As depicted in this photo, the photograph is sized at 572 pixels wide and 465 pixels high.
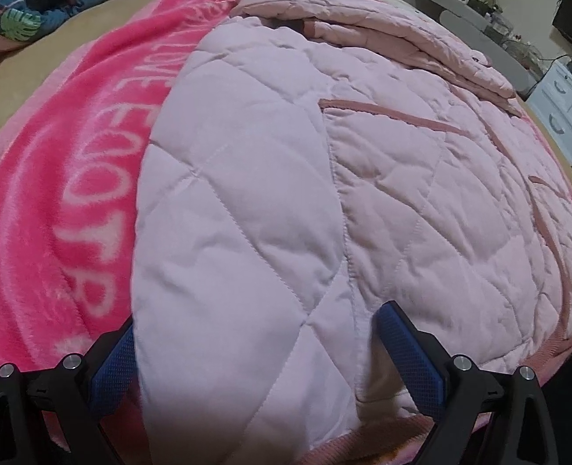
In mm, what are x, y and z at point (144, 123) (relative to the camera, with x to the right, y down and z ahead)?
(-88, -69, 144)

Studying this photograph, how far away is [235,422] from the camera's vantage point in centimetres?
6.1

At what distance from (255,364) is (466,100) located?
14.31 inches

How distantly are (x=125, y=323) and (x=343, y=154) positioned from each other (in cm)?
12.2

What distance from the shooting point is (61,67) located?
178mm

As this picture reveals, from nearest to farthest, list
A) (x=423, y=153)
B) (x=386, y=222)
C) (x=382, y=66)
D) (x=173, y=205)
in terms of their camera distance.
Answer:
(x=173, y=205) → (x=386, y=222) → (x=423, y=153) → (x=382, y=66)

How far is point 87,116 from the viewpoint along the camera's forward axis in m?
0.14

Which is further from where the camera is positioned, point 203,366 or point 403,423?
point 403,423

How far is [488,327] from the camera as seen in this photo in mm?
102

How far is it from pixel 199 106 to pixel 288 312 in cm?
10.4

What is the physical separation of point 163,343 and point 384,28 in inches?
13.69

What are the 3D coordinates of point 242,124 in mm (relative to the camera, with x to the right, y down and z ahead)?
(-19, -48, 114)

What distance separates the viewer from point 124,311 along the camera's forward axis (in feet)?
0.32

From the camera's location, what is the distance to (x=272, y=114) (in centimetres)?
12.3

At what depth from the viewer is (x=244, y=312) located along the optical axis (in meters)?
0.07

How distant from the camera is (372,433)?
0.08 meters

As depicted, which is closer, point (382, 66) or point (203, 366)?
point (203, 366)

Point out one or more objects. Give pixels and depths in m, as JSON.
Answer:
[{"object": "pink quilted jacket", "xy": [354, 163], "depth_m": 0.126}, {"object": "bright pink blanket", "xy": [47, 198], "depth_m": 0.105}]
